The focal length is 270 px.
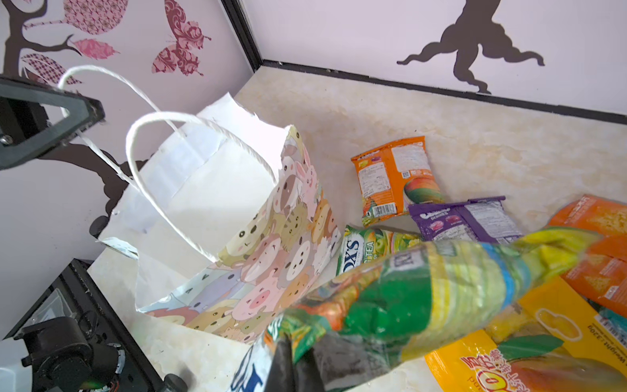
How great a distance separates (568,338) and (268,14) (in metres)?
0.826

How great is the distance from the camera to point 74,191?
1.908 ft

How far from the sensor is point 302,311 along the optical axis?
8.7 cm

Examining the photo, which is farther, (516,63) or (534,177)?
(516,63)

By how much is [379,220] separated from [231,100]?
289 mm

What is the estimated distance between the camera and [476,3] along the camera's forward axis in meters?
0.485

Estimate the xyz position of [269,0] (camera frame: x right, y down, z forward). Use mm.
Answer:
(-117, -470, 691)

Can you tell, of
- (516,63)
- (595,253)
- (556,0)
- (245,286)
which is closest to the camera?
(245,286)

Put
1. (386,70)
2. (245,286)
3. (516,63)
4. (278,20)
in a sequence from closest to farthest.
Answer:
(245,286) < (516,63) < (386,70) < (278,20)

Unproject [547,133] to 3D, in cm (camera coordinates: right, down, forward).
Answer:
(38.4, -9.6, 47.8)

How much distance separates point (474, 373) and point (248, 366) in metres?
0.319

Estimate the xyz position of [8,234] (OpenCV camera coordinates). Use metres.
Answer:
(-0.637, 0.075, 0.509)

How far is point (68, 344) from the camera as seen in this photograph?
352 mm

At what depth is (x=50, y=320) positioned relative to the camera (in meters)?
0.372

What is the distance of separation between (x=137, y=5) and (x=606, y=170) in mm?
904

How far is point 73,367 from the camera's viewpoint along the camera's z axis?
35.7cm

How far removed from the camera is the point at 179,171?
31.5cm

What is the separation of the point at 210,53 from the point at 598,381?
0.908 m

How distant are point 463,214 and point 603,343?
0.176 metres

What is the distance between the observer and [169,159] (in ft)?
0.981

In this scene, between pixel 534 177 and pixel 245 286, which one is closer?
pixel 245 286

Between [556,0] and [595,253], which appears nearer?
[595,253]

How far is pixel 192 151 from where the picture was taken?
1.035 ft
